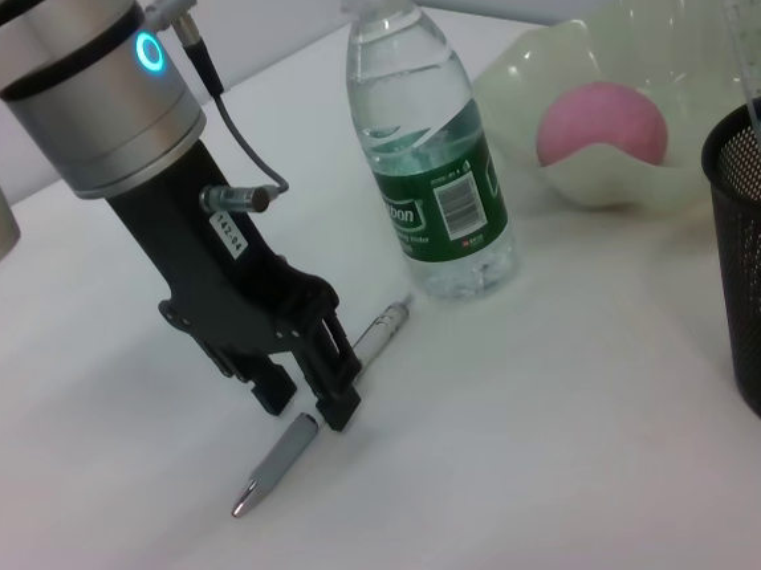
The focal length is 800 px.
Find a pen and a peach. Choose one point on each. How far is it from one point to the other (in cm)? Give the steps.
Pen: pixel (283, 456), depth ~ 37.1 cm
Peach: pixel (602, 127), depth ~ 42.1 cm
Gap across the image ~ 22.8 cm
Depth gap = 42.1 - 37.1 = 5.0 cm
Straight-line distance = sqrt(gap across the image**2 + depth gap**2) = sqrt(22.8**2 + 5.0**2) = 23.3 cm
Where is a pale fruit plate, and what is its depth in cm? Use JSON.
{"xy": [536, 66], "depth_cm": 53.0}
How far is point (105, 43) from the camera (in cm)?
26.2
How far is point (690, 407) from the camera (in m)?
0.324
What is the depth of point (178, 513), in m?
0.374
